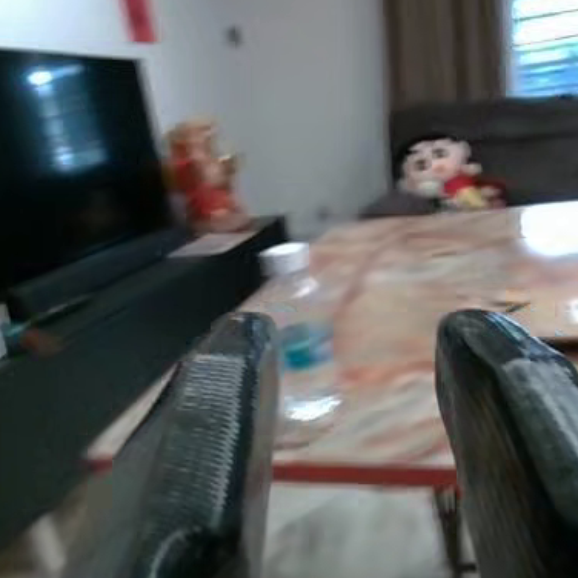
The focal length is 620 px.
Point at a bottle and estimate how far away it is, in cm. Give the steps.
Pixel: (300, 383)
Edges: (289, 242), (316, 425)
Size in pixels = √((316 − 289)² + (425 − 242)²) = 185 px
Physical size ≈ 14.7 cm
Distance = focal length × physical size / size in pixels = 620 × 14.7 / 185 = 49.3 cm
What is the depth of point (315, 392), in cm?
49.1
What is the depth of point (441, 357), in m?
0.100
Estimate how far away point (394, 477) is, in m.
0.417
